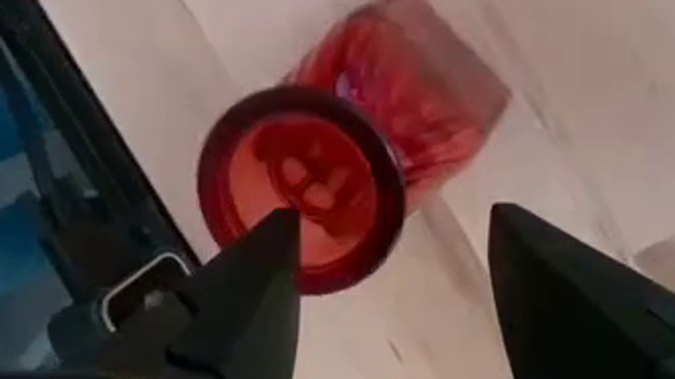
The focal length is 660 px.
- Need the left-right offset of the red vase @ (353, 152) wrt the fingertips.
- 0.7 cm to the left
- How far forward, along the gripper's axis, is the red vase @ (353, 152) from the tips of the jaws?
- 0.6 cm
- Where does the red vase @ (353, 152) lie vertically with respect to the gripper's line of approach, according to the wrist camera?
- 1.2 cm up
